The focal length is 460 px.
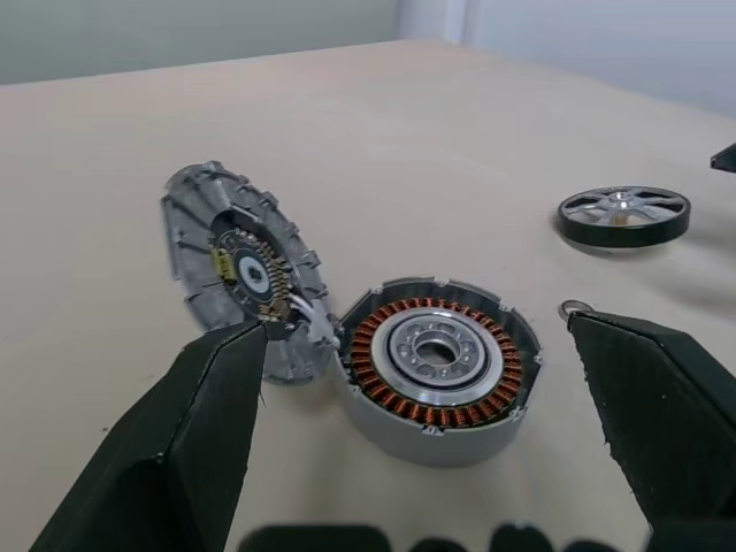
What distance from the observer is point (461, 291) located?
19.0 centimetres

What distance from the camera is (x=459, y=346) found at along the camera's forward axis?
0.17 m

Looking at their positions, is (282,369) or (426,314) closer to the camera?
(282,369)

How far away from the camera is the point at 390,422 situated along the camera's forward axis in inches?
5.80

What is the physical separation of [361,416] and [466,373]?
0.04 m

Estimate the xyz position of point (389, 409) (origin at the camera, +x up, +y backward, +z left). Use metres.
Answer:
(-0.043, -0.149, -0.007)

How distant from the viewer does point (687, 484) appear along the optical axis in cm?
6.7

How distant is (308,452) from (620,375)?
0.364ft

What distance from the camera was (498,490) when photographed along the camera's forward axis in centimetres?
15.3

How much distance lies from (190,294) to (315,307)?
4.8 cm

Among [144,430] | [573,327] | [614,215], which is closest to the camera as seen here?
[144,430]

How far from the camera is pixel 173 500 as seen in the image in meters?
0.06

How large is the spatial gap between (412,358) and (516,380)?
0.123ft

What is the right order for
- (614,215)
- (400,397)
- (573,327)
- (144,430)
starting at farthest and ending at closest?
(614,215) → (400,397) → (573,327) → (144,430)

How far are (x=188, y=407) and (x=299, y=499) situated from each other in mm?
97

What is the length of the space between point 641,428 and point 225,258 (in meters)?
0.11

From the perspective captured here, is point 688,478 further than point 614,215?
No

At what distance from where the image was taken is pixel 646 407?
0.08 metres

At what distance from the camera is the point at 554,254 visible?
0.27 m

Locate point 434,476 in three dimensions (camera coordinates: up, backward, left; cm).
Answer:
(-6.8, -15.6, -2.3)

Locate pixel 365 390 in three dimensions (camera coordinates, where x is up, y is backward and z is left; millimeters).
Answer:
(-38, -153, 1)

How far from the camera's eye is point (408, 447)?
153mm

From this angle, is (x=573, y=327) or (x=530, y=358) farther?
(x=530, y=358)
